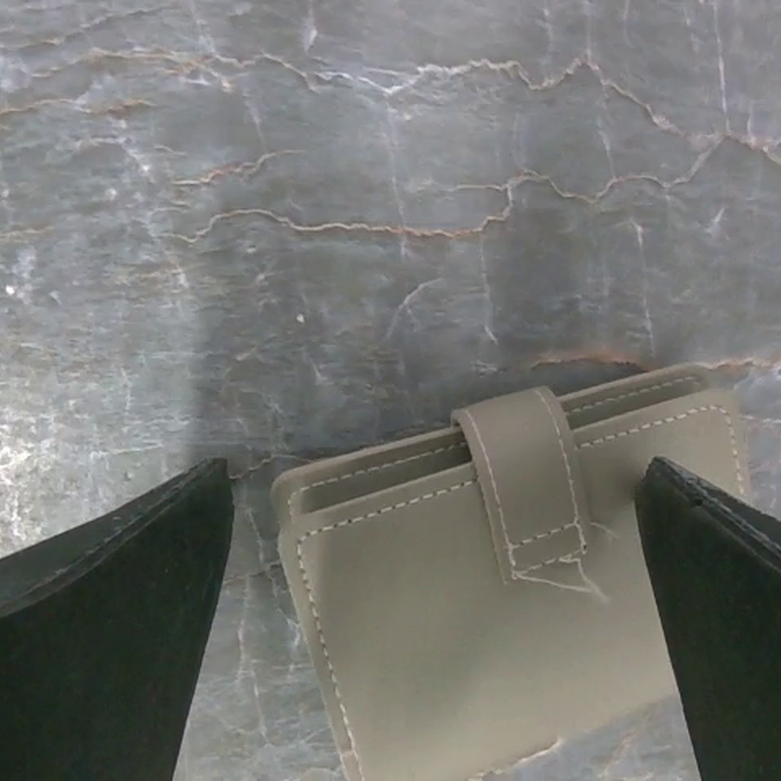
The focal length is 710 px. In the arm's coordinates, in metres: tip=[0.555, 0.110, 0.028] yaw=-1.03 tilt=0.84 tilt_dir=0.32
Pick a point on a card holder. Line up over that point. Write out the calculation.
Card holder: pixel (461, 541)
Going straight down, the gripper lands at: (433, 471)
Error right in the picture: about 0.003 m
Error up in the picture: about -0.012 m
Picture right, in the arm's axes = (cos(yaw), sin(yaw)) = (cos(-1.03), sin(-1.03)) = (0.515, -0.857)
Picture up, in the arm's axes = (-sin(yaw), cos(yaw)) = (0.857, 0.515)
Move = error right * picture right + error up * picture up = 0.003 * (0.515, -0.857) + (-0.012) * (0.857, 0.515) = (-0.009, -0.009) m
Goal = tip + move = (0.555, 0.110) + (-0.009, -0.009) = (0.546, 0.101) m
Distance to move = sqrt((-0.009)^2 + (-0.009)^2) = 0.013 m
Lined up before moving (within 0.02 m)? 0.013 < 0.02, so yes
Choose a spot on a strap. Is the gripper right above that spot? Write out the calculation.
Strap: pixel (518, 435)
Going straight down, the gripper lands at: (433, 471)
Error right in the picture: about 0.015 m
Error up in the picture: about 0.009 m
Picture right, in the arm's axes = (cos(yaw), sin(yaw)) = (cos(-1.03), sin(-1.03)) = (0.515, -0.857)
Picture up, in the arm's axes = (-sin(yaw), cos(yaw)) = (0.857, 0.515)
Move = error right * picture right + error up * picture up = 0.015 * (0.515, -0.857) + 0.009 * (0.857, 0.515) = (0.015, -0.008) m
Goal = tip + move = (0.555, 0.110) + (0.015, -0.008) = (0.570, 0.102) m
Distance to move = sqrt(0.015^2 + (-0.008)^2) = 0.017 m
Lined up (within 0.02 m)? 0.017 < 0.02, so yes
